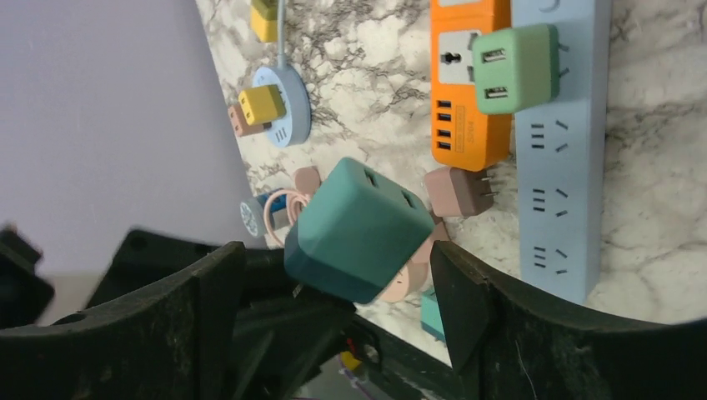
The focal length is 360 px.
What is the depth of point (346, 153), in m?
0.434
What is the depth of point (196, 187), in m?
0.718
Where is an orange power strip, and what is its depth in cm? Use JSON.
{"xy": [469, 133], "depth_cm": 25.4}
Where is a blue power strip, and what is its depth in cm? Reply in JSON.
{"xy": [560, 127], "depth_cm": 20.7}
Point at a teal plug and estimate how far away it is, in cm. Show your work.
Location: (364, 224)
Edge pixels: (309, 204), (399, 269)
Span in the image = √((399 - 309)² + (269 - 204)²) = 111 px
Actual span ≈ 4.3 cm
Depth = focal length · actual span / span in the image = 360 · 4.3 / 111 = 13.9 cm
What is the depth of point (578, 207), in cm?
21.5
